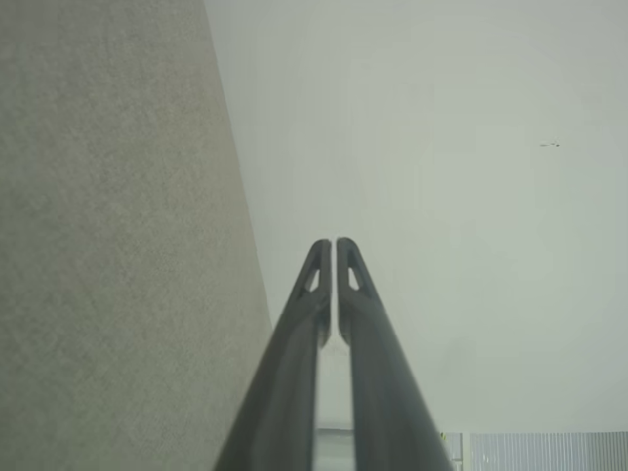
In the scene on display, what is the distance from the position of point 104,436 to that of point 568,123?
2.239 ft

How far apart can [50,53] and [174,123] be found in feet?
0.295

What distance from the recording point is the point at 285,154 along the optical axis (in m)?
0.598

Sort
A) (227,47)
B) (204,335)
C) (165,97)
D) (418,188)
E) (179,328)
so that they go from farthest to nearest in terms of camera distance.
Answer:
(418,188), (227,47), (204,335), (179,328), (165,97)

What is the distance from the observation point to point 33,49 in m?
0.131

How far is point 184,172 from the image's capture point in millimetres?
242

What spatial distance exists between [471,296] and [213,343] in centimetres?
58.0

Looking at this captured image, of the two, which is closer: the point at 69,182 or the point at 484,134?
the point at 69,182

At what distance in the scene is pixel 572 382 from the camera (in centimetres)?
73.7

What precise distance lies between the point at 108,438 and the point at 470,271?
0.646 m

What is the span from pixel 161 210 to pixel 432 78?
1.492 feet

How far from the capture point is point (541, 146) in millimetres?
510

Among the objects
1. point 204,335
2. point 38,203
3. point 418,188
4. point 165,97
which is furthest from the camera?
point 418,188

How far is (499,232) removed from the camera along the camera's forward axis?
2.013ft

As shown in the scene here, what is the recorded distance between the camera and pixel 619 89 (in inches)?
17.12

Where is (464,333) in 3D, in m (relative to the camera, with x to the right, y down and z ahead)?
(0.347, 0.228, 0.716)

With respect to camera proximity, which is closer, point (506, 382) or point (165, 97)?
point (165, 97)

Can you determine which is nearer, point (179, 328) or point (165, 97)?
point (165, 97)

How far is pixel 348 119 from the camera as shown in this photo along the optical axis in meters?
0.542

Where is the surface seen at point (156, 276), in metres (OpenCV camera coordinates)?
(-0.099, 0.026, 0.215)

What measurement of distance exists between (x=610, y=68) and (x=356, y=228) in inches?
19.76

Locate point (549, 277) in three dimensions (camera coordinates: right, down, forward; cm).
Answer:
(49.9, 9.1, 62.9)

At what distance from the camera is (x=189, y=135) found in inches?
9.67
